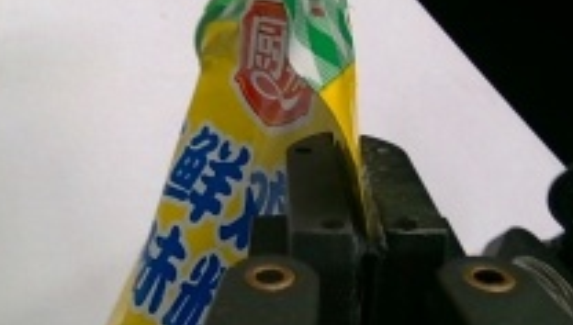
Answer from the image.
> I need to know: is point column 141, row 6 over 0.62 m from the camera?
no
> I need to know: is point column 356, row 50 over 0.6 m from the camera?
no
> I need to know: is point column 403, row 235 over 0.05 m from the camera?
yes
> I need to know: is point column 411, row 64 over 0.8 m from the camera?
no
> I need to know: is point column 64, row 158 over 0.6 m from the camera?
no
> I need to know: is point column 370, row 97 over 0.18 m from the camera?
yes
